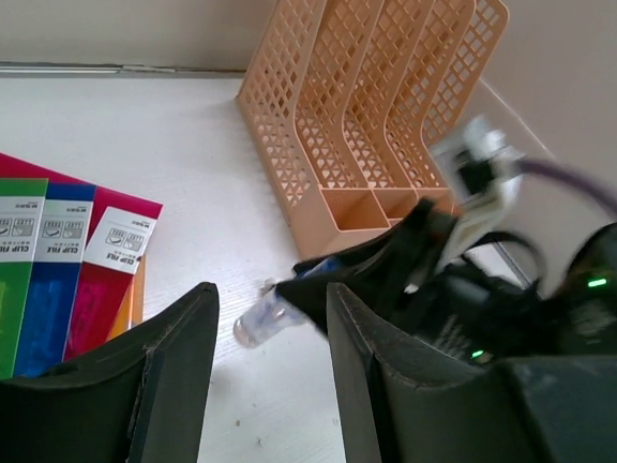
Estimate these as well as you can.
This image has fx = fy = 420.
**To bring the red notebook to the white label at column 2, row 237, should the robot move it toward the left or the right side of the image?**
left

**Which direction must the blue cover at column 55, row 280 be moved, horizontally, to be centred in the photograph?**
right

